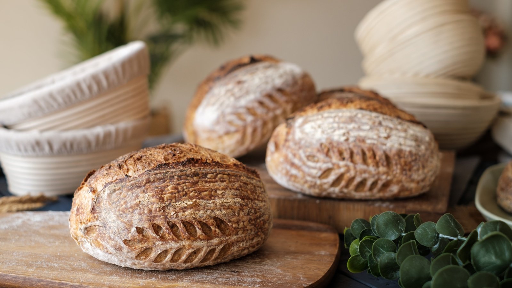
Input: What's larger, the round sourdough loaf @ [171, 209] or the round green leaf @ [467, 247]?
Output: round sourdough loaf
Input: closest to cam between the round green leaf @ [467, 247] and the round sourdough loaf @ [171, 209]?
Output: round green leaf
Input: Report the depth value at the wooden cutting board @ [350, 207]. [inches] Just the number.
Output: 36
